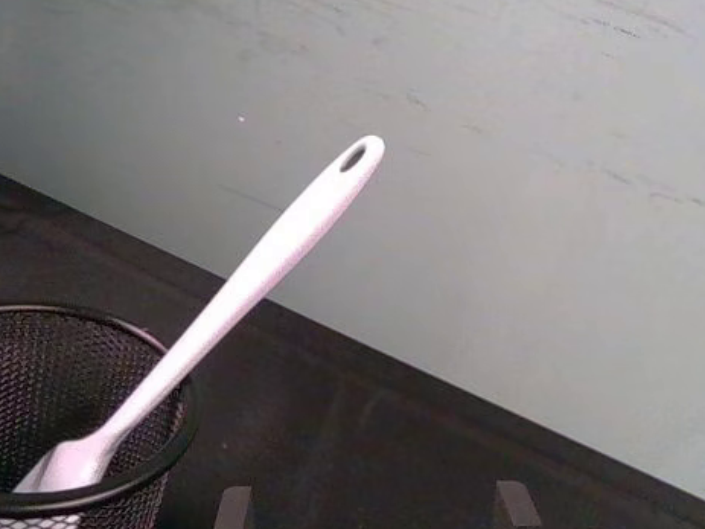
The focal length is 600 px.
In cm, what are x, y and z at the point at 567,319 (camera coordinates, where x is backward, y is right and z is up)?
(-70.8, 25.1, -6.5)

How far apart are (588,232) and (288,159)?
35.7cm

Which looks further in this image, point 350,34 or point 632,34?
point 350,34

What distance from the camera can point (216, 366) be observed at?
36.4 cm

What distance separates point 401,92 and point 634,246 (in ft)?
1.00

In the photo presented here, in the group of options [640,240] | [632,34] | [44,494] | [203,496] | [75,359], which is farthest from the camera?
[640,240]

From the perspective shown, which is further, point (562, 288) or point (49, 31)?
point (49, 31)

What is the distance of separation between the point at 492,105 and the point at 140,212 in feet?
1.59

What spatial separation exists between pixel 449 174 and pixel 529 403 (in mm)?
307

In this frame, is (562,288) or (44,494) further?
(562,288)

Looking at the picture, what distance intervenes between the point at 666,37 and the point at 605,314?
0.30 meters

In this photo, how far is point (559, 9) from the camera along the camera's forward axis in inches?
23.88

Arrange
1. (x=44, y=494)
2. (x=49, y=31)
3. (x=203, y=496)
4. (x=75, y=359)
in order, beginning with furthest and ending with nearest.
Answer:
(x=49, y=31)
(x=203, y=496)
(x=75, y=359)
(x=44, y=494)

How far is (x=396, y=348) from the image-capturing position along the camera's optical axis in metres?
0.78

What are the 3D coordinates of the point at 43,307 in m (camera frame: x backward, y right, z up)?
(-0.196, -0.103, -0.014)

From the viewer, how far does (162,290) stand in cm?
40.7

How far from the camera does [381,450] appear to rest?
353mm

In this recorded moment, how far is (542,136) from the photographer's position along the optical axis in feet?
2.13

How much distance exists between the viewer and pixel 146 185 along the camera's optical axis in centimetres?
80.5

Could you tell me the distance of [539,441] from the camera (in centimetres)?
40.8

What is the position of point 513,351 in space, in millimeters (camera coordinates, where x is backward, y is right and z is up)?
(-739, 198, -107)

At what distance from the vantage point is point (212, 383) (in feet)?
1.16

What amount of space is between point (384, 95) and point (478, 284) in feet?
0.81
